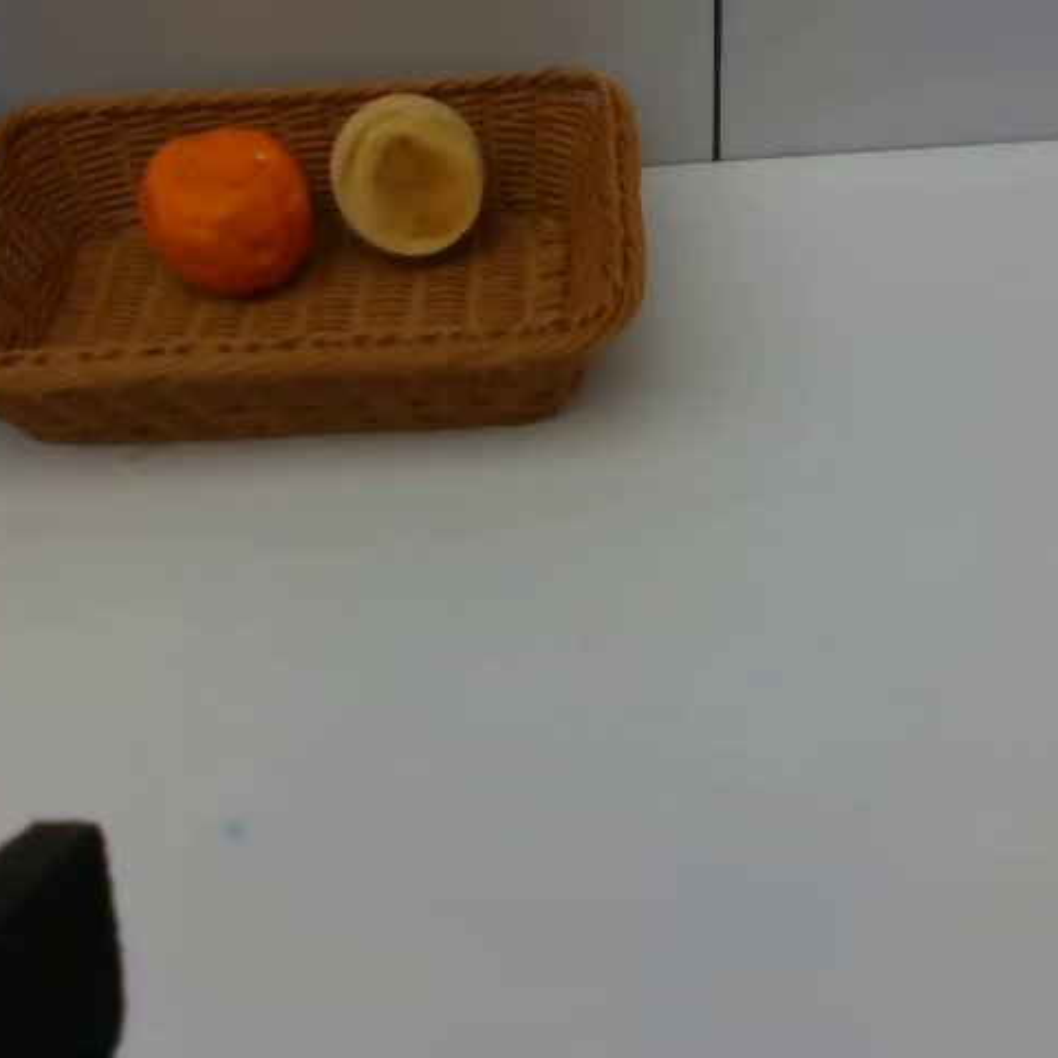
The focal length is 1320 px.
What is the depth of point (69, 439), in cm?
55.7
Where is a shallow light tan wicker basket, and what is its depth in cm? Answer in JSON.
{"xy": [261, 397], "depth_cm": 52.4}
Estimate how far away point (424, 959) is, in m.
0.395
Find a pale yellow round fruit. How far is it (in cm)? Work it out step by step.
Pixel: (404, 173)
Opposite edges: (407, 95), (407, 256)
Size in pixels = 256 - 95 = 161 px
Real size: about 6.7 cm
Depth = focal length * real size / size in pixels = 1320 * 6.7 / 161 = 54.9 cm
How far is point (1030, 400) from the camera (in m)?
0.537
